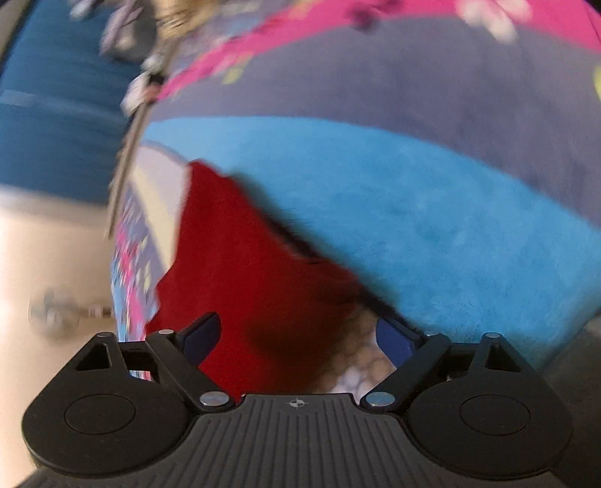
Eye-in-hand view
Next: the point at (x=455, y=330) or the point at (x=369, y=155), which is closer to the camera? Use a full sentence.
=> Depth-wise, of the point at (x=455, y=330) and the point at (x=369, y=155), the nearer is the point at (x=455, y=330).
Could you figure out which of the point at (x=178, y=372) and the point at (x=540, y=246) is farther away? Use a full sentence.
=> As for the point at (x=178, y=372) and the point at (x=540, y=246), the farther away is the point at (x=540, y=246).
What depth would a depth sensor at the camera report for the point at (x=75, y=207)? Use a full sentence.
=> The estimated depth of the point at (x=75, y=207) from the camera is 188.8 cm.
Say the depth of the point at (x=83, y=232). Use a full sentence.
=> The point at (x=83, y=232) sits 163.5 cm from the camera.
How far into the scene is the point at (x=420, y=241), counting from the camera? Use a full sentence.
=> In camera coordinates, the point at (x=420, y=241) has a depth of 17.5 cm.
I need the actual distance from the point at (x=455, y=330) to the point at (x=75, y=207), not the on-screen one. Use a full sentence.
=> A straight line from the point at (x=455, y=330) to the point at (x=75, y=207) would be 273.2 cm long.
